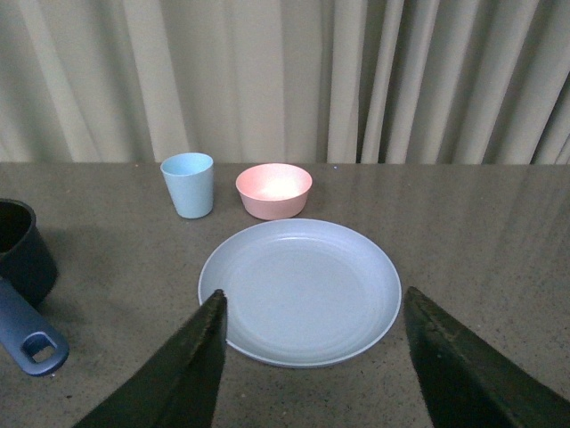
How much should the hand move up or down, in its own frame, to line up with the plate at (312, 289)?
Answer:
21.3 cm down
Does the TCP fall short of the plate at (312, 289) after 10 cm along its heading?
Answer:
yes
